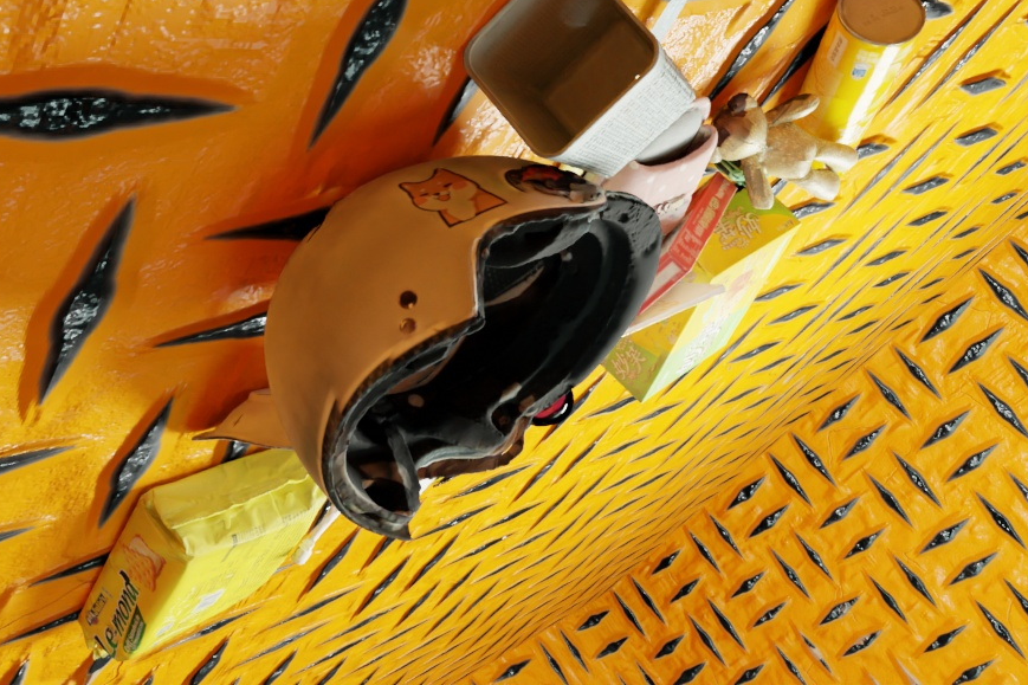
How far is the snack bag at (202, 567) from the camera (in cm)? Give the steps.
Edges: (79, 623), (316, 485)
Actual span: about 23.4 cm
Span in the image = sqrt((316 - 79)^2 + (623 - 485)^2) = 274 px
Focal length: about 1090 px
Distance from the camera = focal length * actual span / span in the image = 1090 * 23.4 / 274 = 93.1 cm
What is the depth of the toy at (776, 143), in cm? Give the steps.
Edges: (713, 154), (857, 154)
Actual span: about 12.2 cm
Span in the image = 857 - 713 = 144 px
Distance from the camera = focal length * actual span / span in the image = 1090 * 12.2 / 144 = 92.3 cm
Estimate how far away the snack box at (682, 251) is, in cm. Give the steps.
Edges: (722, 173), (644, 312)
Actual span: about 14.0 cm
Span in the image = sqrt((722 - 644)^2 + (312 - 173)^2) = 159 px
Distance from the camera = focal length * actual span / span in the image = 1090 * 14.0 / 159 = 96.0 cm
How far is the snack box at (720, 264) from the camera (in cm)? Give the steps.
Edges: (781, 203), (632, 394)
Actual span: about 25.4 cm
Span in the image = sqrt((781 - 632)^2 + (394 - 203)^2) = 242 px
Distance from the camera = focal length * actual span / span in the image = 1090 * 25.4 / 242 = 114.4 cm
